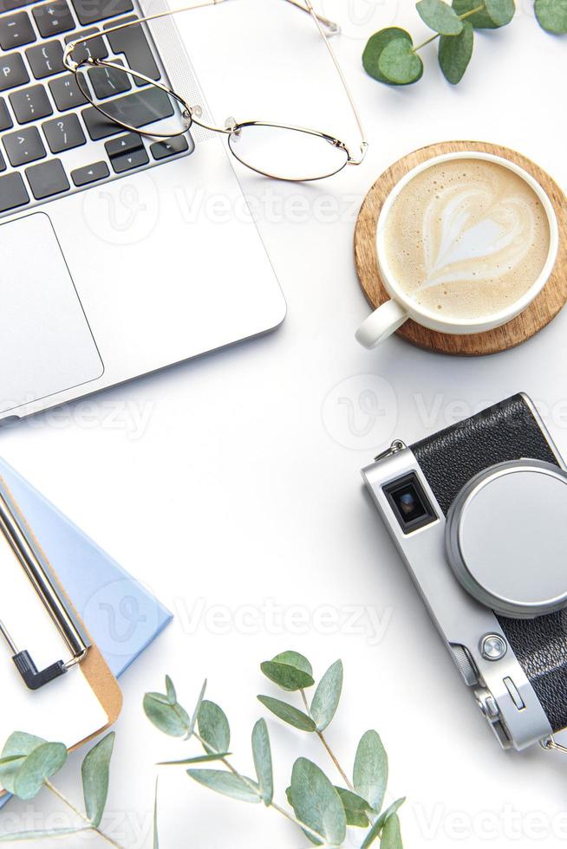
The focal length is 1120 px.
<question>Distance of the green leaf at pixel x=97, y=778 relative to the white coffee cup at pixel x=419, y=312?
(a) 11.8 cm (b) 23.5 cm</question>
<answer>b</answer>
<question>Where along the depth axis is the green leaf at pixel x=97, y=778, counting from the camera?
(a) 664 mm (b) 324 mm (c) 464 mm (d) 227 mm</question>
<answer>c</answer>
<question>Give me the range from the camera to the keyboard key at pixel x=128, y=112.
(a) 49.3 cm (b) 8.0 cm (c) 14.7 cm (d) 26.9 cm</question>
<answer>a</answer>
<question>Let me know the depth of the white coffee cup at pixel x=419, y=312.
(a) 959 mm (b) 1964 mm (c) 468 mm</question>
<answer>c</answer>
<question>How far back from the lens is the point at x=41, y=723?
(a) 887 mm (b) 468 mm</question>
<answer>b</answer>
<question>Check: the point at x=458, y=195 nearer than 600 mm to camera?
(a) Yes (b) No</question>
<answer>a</answer>
